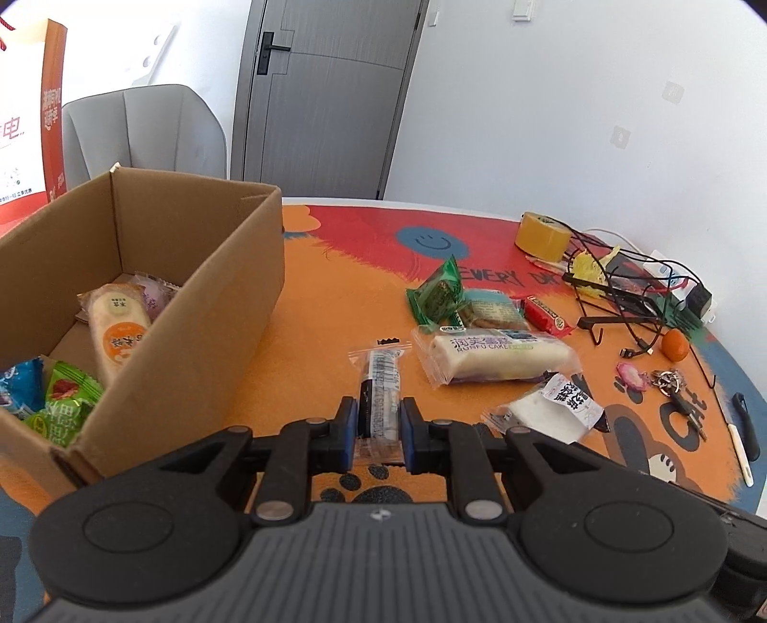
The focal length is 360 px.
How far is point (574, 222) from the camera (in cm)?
83.5
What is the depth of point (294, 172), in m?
1.763
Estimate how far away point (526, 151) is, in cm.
96.4
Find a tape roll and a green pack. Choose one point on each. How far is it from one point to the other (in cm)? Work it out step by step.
Tape roll: pixel (541, 236), depth ≈ 46.5 cm
Green pack: pixel (437, 297), depth ≈ 28.6 cm
Offset in the image plane ≈ 21.2 cm
Depth offset = 46.5 - 28.6 = 17.9 cm
Distance = √(offset in the image plane² + depth offset²) = √(21.2² + 17.9²) = 27.7 cm
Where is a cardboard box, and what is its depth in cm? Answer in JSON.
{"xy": [211, 236], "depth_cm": 23.7}
